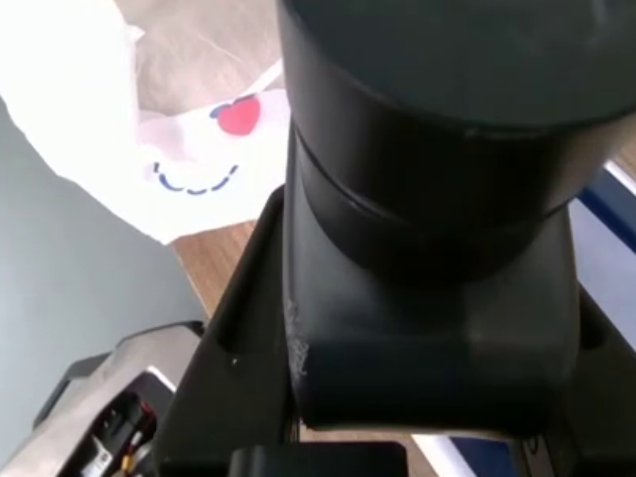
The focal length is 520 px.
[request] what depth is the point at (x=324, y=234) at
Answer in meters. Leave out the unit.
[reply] 0.072
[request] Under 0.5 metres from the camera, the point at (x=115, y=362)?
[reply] no
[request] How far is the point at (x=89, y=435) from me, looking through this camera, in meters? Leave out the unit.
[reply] 0.958
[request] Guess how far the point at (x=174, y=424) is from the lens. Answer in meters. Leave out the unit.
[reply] 0.077
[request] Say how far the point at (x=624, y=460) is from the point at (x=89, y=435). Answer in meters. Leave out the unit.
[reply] 1.050
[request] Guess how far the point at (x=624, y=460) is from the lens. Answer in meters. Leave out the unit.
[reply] 0.069
